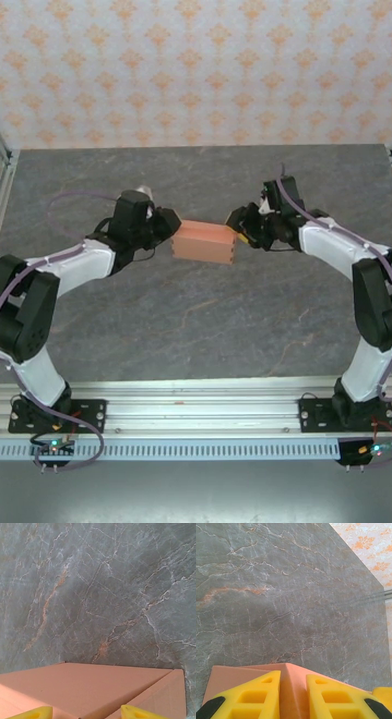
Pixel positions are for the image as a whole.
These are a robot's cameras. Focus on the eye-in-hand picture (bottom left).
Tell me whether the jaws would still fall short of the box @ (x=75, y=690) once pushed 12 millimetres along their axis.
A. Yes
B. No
A. Yes
